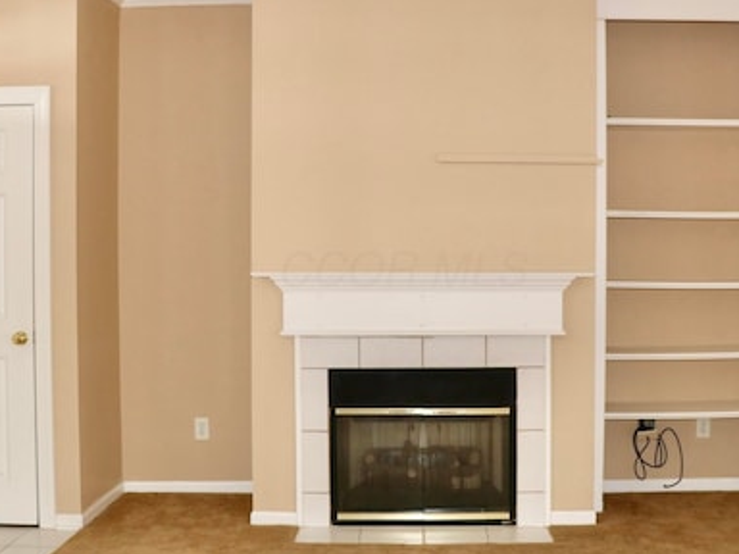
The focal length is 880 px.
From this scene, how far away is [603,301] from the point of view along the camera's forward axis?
4047 millimetres

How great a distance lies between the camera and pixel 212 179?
4.55 meters

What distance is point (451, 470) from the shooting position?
4.04m

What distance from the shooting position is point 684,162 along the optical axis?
438cm

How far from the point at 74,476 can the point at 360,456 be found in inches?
51.4

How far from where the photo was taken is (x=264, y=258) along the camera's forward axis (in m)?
3.98

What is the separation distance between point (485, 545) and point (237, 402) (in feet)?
5.03

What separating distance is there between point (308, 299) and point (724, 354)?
6.48 ft

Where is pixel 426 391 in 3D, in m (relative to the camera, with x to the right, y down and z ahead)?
(0.26, 0.52, 4.00)

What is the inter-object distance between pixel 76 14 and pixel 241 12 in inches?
33.5

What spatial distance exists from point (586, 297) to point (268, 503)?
1.73 meters

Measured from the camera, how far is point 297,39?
3951 millimetres

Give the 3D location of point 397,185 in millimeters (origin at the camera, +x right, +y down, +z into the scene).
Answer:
(127, -410, 3943)

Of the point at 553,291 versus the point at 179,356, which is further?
the point at 179,356

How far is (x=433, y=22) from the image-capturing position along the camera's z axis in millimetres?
3924

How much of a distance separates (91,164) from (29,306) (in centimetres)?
72

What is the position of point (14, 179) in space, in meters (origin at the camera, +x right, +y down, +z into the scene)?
(-1.59, -0.44, 4.02)

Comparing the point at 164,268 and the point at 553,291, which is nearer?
the point at 553,291

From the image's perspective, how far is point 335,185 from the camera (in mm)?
3950

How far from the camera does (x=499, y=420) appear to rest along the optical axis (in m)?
4.01
